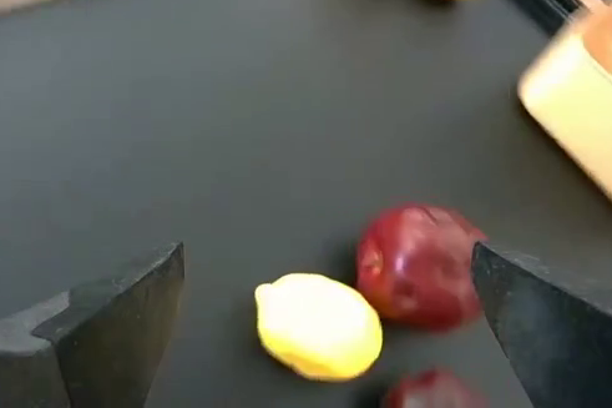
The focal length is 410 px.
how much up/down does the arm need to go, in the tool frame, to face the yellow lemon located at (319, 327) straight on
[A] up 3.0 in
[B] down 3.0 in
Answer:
B
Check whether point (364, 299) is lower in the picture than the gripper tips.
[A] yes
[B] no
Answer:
A
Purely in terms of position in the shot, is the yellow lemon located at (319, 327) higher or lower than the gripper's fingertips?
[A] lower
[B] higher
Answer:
A
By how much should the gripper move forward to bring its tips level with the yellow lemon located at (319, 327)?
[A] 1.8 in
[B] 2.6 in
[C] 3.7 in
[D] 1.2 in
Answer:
B
